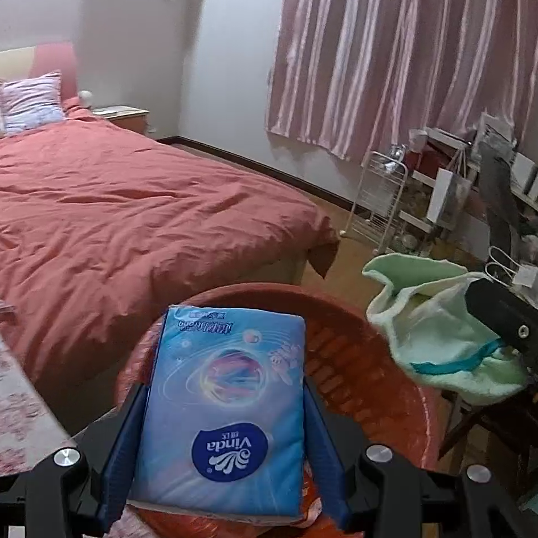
distance from camera to the blue Vinda tissue pack? Report lengths in centimetres. Answer: 9.6
How wide is the blue Vinda tissue pack, for grasping purposes? Report lengths in centimetres. Answer: 4.7
